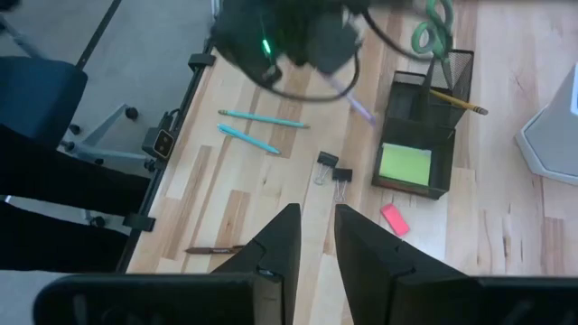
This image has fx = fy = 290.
A gripper heading camera-left to come level with the green-handled scissors halts here. Which error is this, overshot or stopped short?
Overshot
If the green-handled scissors were nudged away from the picture's centre line, which way would it travel, left or right?
Right
From the camera's view, to sweep the eraser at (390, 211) away from the gripper, do you sweep to the left?
No
